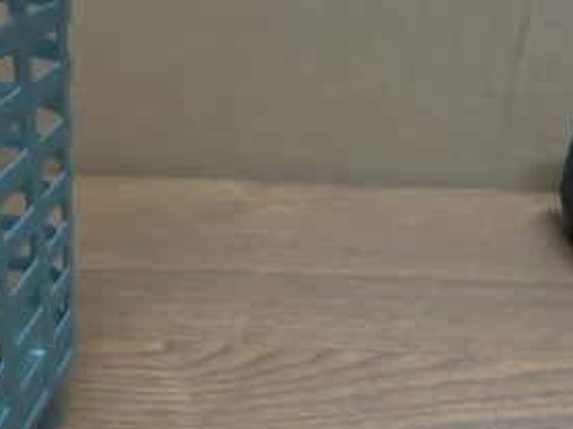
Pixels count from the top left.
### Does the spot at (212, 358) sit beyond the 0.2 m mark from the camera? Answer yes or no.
yes

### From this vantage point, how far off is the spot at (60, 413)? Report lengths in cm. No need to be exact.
~34 cm

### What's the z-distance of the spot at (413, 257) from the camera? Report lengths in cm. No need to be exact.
~51 cm

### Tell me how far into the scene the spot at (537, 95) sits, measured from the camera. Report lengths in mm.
~601 mm

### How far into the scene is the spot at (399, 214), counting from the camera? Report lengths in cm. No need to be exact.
~58 cm

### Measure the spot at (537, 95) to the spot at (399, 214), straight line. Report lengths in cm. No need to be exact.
~16 cm

